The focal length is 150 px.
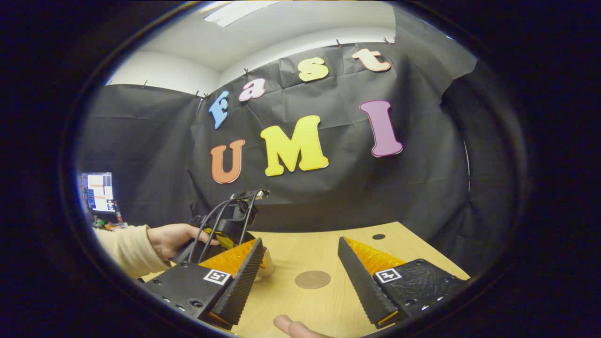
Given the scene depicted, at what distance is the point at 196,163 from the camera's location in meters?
1.02

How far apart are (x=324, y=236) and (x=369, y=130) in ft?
1.85

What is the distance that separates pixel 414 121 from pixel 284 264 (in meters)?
0.83

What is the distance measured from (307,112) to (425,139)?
2.044ft

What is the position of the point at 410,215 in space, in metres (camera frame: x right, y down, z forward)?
(0.490, 0.218, 0.526)

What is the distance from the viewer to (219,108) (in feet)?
3.47

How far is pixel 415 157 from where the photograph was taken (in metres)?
0.52

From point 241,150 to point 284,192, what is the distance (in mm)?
404

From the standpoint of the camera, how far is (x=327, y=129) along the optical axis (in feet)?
2.31

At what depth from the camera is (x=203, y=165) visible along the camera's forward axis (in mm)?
990

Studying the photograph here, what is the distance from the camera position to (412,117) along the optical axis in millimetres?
510

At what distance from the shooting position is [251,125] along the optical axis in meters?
0.88

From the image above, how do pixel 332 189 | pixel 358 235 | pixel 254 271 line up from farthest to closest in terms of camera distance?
pixel 332 189
pixel 358 235
pixel 254 271

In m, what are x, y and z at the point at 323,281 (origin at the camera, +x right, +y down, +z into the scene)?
(0.055, 0.306, 0.276)

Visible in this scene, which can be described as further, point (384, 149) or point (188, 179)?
point (188, 179)

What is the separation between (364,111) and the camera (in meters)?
0.61

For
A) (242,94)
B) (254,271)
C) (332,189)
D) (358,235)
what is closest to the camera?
(254,271)

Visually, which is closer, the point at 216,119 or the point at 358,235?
the point at 358,235

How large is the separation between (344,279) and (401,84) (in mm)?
944

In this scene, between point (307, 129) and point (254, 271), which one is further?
point (307, 129)

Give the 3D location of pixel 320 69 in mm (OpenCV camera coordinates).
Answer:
(125, -754, 751)

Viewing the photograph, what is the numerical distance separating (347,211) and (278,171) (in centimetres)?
40.9

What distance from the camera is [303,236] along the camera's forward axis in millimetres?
627
